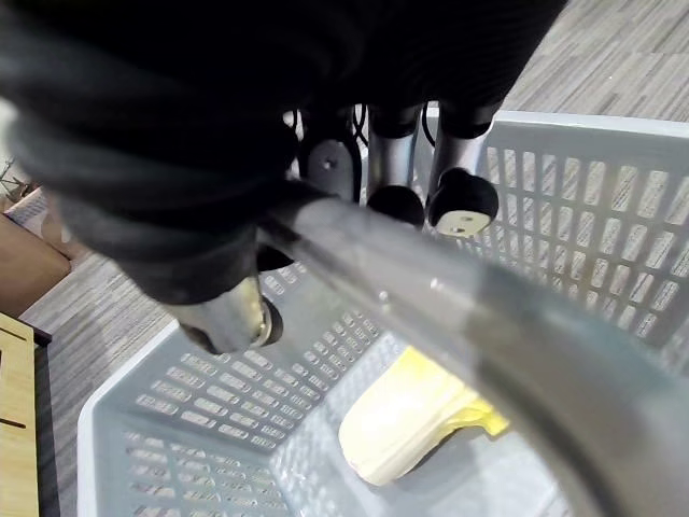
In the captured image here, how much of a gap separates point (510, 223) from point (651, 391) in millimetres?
250

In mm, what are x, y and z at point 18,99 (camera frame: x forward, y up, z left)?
(44, 23, 43)

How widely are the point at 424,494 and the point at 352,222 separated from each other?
0.296 metres

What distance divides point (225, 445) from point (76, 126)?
0.306 metres

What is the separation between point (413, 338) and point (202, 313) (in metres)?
0.047

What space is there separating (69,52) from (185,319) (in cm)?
5.4

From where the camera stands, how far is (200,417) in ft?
0.870

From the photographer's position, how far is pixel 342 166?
0.306 ft

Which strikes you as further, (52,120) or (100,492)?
(100,492)

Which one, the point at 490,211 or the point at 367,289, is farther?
the point at 490,211

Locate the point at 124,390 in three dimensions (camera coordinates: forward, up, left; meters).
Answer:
(0.287, -0.105, 0.186)

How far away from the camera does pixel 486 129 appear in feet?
0.339

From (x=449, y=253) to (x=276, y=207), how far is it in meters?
0.037

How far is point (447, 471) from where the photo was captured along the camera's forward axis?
0.275 meters

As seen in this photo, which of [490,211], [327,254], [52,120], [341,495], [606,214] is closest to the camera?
[52,120]

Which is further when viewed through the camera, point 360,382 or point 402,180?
point 360,382

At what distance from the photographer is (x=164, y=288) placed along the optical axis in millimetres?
67

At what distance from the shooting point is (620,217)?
0.627 feet

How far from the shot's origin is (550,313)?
50mm

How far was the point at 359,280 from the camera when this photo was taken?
0.063 m

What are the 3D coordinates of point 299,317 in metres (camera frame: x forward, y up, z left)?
(0.306, -0.043, 0.034)

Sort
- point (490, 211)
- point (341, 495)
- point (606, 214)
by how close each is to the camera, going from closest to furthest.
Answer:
point (490, 211) < point (606, 214) < point (341, 495)

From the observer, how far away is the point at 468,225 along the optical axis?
0.116m
